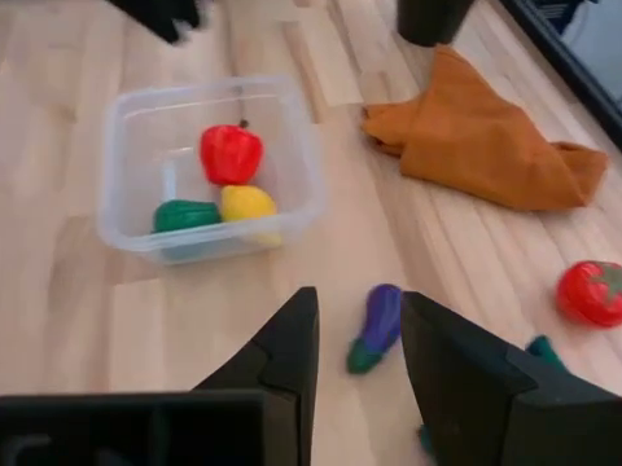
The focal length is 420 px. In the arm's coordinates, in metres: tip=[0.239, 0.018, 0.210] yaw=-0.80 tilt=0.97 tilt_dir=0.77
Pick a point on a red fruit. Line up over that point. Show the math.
Red fruit: at (598, 291)
Going straight down, the gripper lands at: (332, 447)
Gap right in the image ≈ 0.198 m
Gap up in the image ≈ 0.098 m
Image right, in the arm's axes = (cos(yaw), sin(yaw)) = (cos(-0.80), sin(-0.80)) = (0.697, -0.717)
Image up, in the arm's axes = (-sin(yaw), cos(yaw)) = (0.717, 0.697)
Move = gap right × image right + gap up × image up = 0.198 × (0.697, -0.717) + 0.098 × (0.717, 0.697) = (0.208, -0.074) m
Goal = tip + move = (0.239, 0.018) + (0.208, -0.074) = (0.447, -0.056) m
Length of the move = √(0.208² + (-0.074)²) = 0.221 m
Lined up before moving (within 0.02 m)? 0.221 ≥ 0.02, so no
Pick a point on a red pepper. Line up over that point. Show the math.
Red pepper: at (232, 144)
Going straight down, the gripper lands at: (332, 447)
Gap right in the image ≈ -0.085 m
Gap up in the image ≈ 0.232 m
Image right, in the arm's axes = (cos(yaw), sin(yaw)) = (cos(-0.80), sin(-0.80)) = (0.697, -0.717)
Image up, in the arm's axes = (-sin(yaw), cos(yaw)) = (0.717, 0.697)
Move = gap right × image right + gap up × image up = -0.085 × (0.697, -0.717) + 0.232 × (0.717, 0.697) = (0.107, 0.223) m
Goal = tip + move = (0.239, 0.018) + (0.107, 0.223) = (0.346, 0.241) m
Length of the move = √(0.107² + 0.223²) = 0.247 m
Lined up before moving (within 0.02 m)? 0.247 ≥ 0.02, so no
